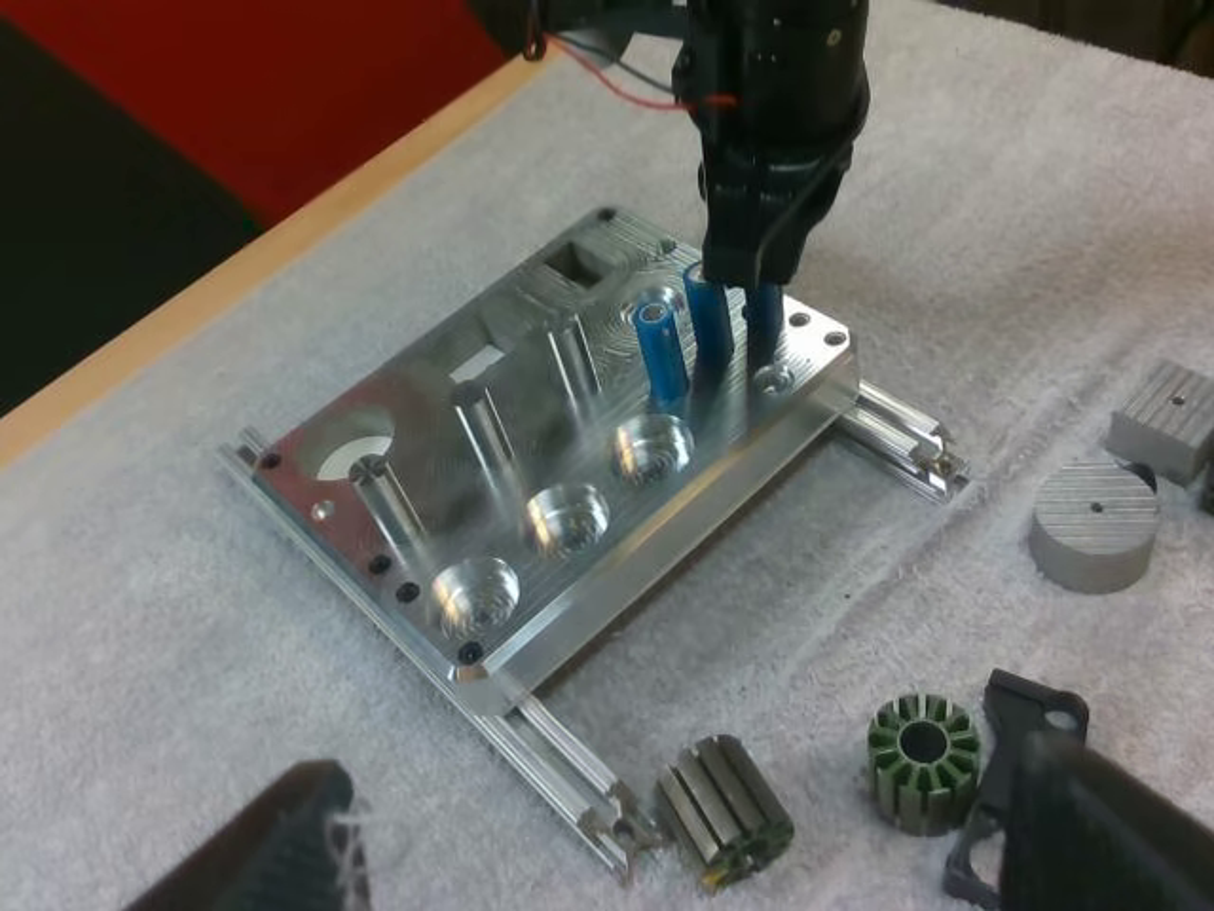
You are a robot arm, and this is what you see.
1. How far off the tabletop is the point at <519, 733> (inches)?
0.8 inches
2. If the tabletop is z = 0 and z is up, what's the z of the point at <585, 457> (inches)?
2.2 inches
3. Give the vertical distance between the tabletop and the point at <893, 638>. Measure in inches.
0.0 inches
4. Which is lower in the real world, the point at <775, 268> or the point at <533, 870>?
the point at <533, 870>
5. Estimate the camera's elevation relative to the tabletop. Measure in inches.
17.4 inches
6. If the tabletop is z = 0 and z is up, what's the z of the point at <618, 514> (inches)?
2.2 inches
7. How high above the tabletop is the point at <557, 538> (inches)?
2.1 inches
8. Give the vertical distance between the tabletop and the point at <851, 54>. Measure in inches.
8.3 inches
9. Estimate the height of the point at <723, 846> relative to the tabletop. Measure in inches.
1.4 inches
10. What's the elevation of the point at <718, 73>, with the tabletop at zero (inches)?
8.4 inches
